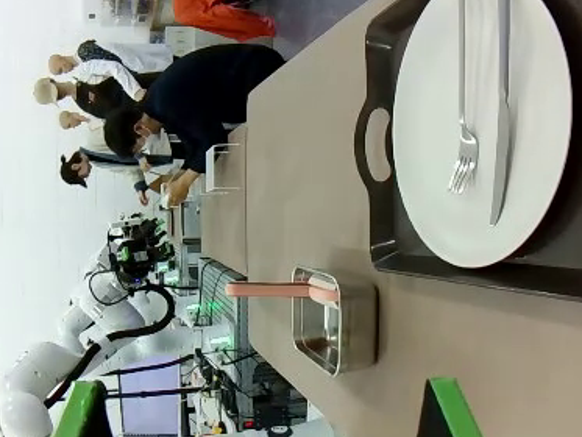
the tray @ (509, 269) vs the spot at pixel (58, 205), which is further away the spot at pixel (58, 205)
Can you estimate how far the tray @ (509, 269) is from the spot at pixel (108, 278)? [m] approx. 1.026 m
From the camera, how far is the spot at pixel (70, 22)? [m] approx. 4.062 m
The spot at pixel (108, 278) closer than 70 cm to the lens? no
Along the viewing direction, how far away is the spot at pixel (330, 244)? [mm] approx. 838 mm
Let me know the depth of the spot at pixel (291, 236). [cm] approx. 102.0 cm
